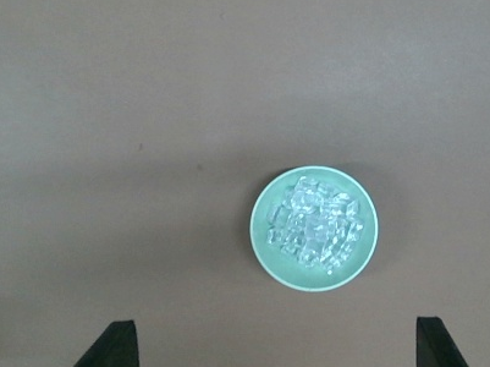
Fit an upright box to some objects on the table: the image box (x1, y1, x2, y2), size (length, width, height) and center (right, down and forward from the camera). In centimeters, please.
- mint green bowl: [250, 166, 379, 292], [13.5, 13.5, 4.8], [7.7, 4.7, 52.4] cm

